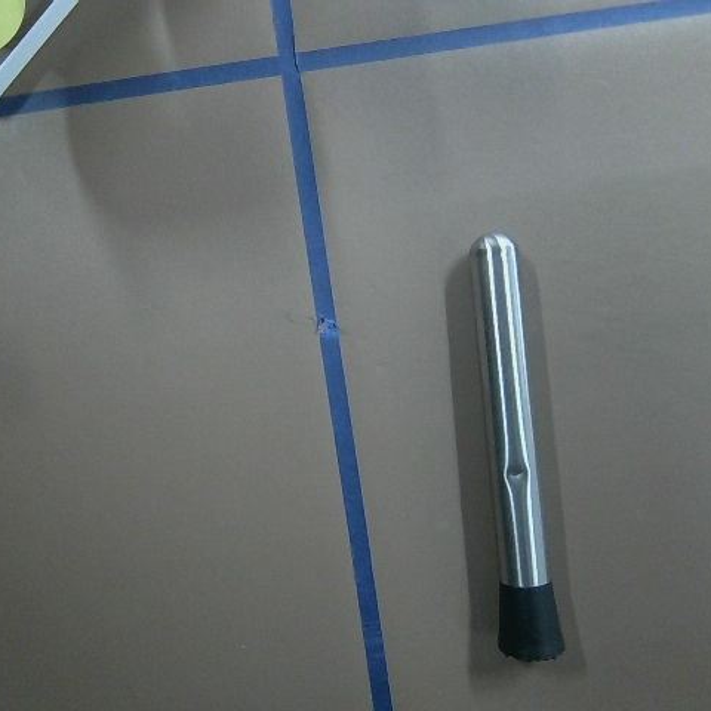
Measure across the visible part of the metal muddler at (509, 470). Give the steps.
Physical size ≈ 20.6 cm
Edge pixels: (482, 237), (532, 659)
Size in the image = sqrt((532 - 482)^2 + (659 - 237)^2) = 425 px
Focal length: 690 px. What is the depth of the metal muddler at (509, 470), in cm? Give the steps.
Depth = focal length * physical size / size in the image = 690 * 20.6 / 425 = 33.4 cm
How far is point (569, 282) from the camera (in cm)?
35.3
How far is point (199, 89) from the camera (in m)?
0.350
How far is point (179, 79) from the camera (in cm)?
34.9
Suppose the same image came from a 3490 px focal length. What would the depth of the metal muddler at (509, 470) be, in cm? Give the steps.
Depth = focal length * physical size / size in the image = 3490 * 20.6 / 425 = 169.2 cm
